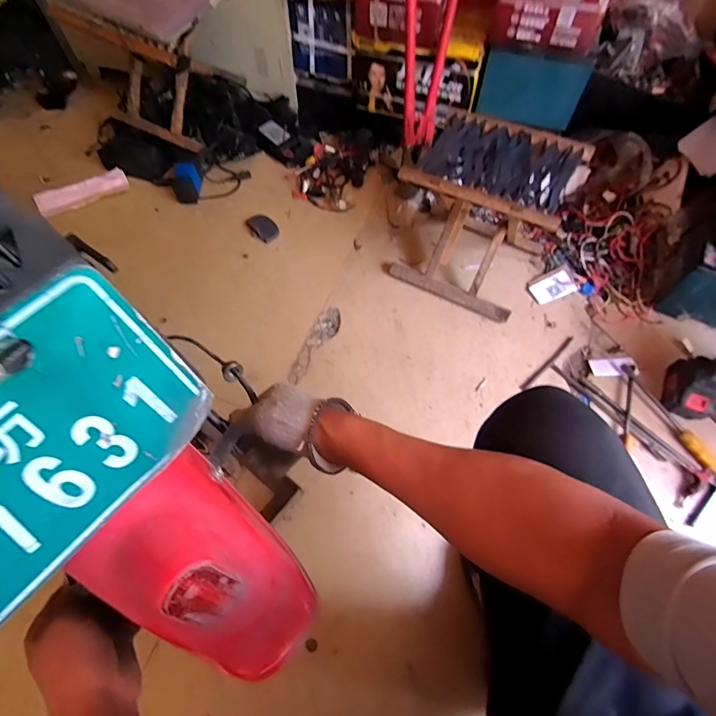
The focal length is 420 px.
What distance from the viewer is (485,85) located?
1.012 meters

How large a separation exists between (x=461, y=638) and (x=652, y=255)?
39.09 inches

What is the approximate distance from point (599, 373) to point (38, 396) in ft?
3.290

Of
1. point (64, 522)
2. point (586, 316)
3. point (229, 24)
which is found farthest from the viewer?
point (229, 24)

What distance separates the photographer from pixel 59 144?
136.8 centimetres

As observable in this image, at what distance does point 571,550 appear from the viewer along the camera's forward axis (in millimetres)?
289

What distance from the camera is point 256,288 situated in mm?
1009

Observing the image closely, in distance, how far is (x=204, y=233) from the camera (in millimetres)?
1144

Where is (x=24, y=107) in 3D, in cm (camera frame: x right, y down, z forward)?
(-111.4, -83.8, 141.3)

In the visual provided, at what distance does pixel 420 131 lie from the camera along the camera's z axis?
1.059 meters

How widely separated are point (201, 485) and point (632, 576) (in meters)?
0.288

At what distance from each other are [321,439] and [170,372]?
233 millimetres

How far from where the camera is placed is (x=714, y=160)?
948 millimetres

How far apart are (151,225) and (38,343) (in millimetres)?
1138

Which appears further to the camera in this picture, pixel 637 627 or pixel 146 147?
pixel 146 147

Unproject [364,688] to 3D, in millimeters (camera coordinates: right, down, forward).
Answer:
(10, 521, 667)

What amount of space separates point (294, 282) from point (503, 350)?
516 mm

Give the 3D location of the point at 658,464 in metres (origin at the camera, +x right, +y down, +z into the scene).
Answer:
(0.601, 0.212, 0.845)

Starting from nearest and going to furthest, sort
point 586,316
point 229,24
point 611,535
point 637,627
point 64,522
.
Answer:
point 64,522 → point 637,627 → point 611,535 → point 586,316 → point 229,24

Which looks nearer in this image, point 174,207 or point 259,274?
point 259,274

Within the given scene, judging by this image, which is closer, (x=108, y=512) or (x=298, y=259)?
(x=108, y=512)

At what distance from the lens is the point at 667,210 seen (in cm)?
101.8

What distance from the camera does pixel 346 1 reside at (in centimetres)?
100.4
